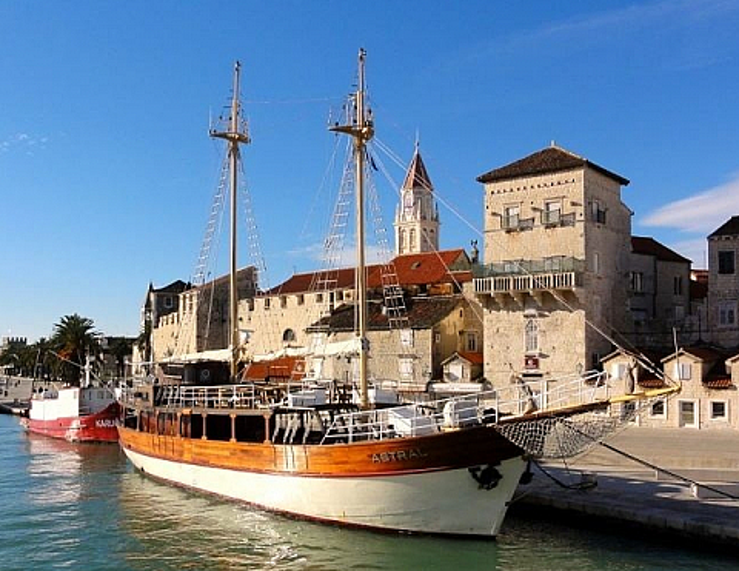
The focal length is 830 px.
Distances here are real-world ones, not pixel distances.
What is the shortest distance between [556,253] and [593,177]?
4164mm

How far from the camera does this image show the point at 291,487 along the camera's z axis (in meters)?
24.9

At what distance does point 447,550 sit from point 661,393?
6.81 metres

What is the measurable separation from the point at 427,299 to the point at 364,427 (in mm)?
26991

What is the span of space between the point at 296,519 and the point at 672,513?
10.6m

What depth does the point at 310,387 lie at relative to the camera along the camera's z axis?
106ft

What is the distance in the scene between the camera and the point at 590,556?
2011 cm

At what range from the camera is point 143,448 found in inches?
1347

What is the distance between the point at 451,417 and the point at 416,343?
2600 centimetres

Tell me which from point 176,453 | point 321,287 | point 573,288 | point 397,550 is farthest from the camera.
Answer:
point 321,287

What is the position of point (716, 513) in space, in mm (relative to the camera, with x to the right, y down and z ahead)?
(8699, 5712, 21092)

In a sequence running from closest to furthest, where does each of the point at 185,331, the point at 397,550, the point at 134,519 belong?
the point at 397,550 < the point at 134,519 < the point at 185,331

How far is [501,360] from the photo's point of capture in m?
43.3

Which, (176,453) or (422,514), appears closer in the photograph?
(422,514)

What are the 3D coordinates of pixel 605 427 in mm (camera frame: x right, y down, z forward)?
(6321, 3791, 22412)

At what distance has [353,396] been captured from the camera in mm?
31349

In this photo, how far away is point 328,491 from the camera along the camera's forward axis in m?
23.8

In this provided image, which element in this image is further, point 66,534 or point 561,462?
point 561,462

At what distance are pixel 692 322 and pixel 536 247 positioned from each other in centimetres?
924

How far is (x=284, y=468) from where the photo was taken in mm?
25187

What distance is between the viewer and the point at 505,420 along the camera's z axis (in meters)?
21.7

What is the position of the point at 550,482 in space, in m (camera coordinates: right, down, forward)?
(5.59, 6.10, 25.88)

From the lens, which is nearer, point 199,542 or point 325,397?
point 199,542
